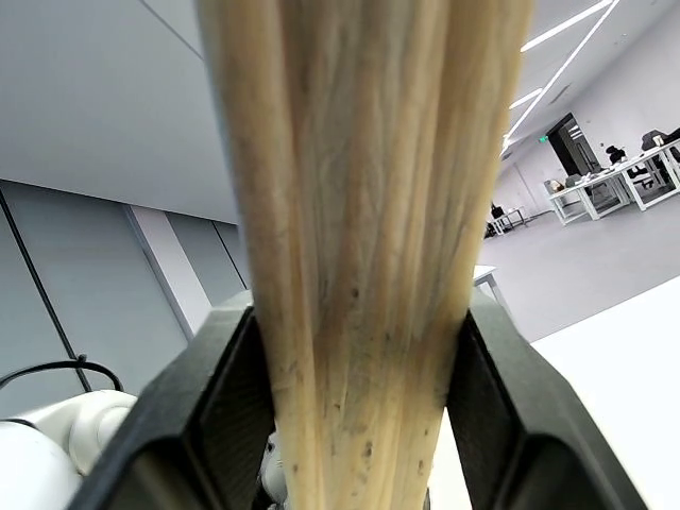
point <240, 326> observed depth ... 7 cm
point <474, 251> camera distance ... 6 cm
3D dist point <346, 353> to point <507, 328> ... 3 cm
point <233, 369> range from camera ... 6 cm
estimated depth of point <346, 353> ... 7 cm
